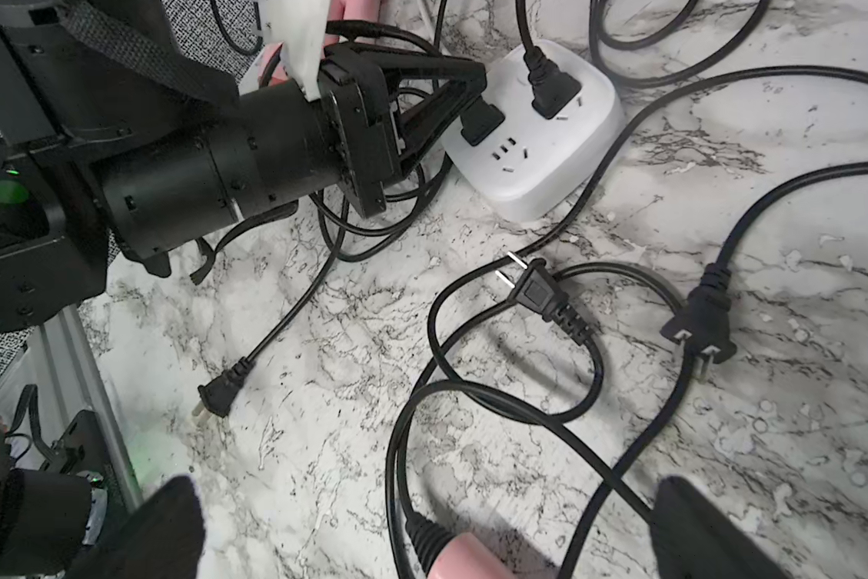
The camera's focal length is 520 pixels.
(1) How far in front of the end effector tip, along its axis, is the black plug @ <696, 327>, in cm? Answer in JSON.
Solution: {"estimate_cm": 12.3}
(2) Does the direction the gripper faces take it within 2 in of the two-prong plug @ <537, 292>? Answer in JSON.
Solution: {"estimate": false}
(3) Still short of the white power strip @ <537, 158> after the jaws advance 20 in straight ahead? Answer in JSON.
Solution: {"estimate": false}
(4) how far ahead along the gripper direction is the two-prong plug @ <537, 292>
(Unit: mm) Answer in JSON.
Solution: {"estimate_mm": 170}
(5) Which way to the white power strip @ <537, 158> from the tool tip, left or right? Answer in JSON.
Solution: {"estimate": "right"}
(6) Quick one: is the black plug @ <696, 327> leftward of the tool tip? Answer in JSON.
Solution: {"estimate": false}
